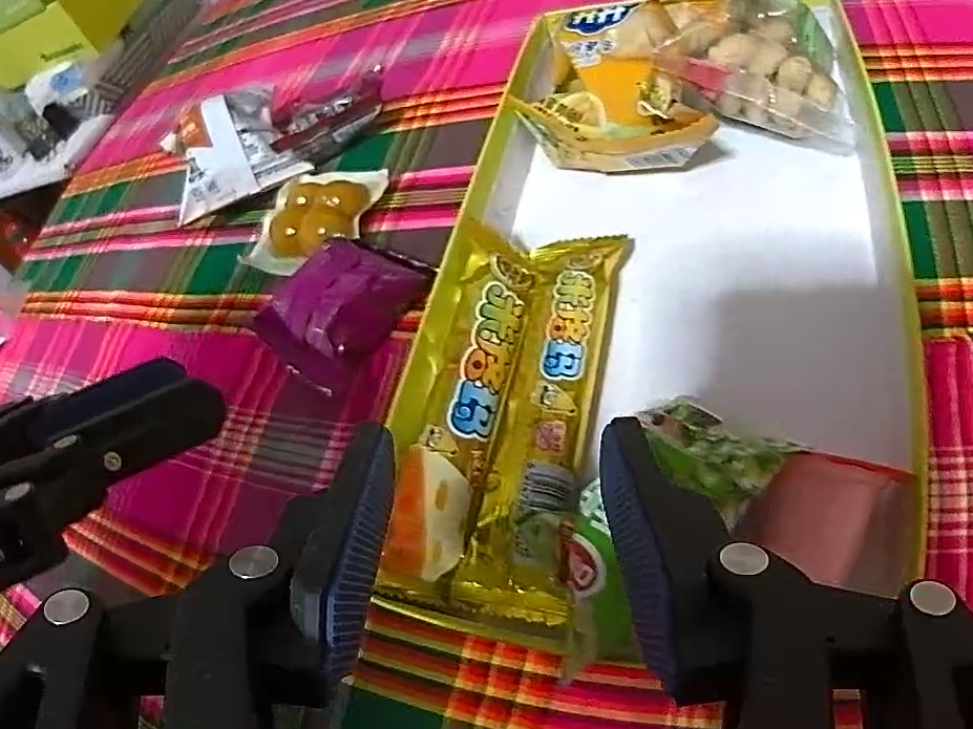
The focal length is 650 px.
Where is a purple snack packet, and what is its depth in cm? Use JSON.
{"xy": [329, 315], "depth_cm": 24.2}
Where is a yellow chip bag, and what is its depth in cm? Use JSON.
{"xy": [440, 471], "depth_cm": 18.4}
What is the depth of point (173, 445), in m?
0.160
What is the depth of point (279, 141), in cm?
34.3
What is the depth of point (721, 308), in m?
0.212
